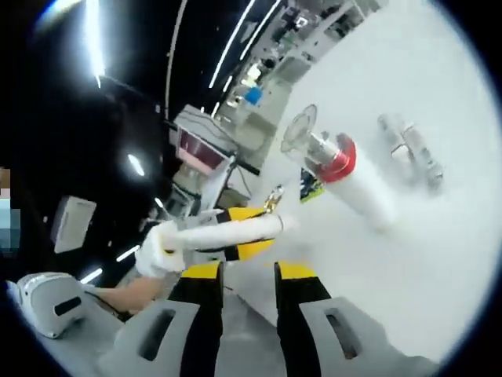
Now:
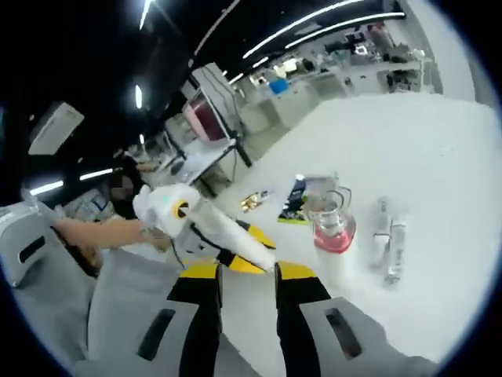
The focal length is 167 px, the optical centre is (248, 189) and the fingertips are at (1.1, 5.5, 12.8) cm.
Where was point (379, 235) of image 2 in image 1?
[395, 150]
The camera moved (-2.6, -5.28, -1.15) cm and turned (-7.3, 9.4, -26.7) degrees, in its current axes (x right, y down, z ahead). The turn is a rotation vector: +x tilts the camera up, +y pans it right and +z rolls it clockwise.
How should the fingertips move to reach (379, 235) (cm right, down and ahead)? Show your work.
In image 1: (395, 150)
Lens distortion: too large to triangulate
Depth ~ 18.7 cm
Right of the camera ~ 19.8 cm
Down from the camera ~ 6.9 cm
From the fingertips = (right, down, depth) - fingertips = (19.8, 6.9, 18.7) - (1.1, 5.5, 12.8) = (18.7, 1.4, 5.9) cm
Between the fingers? no
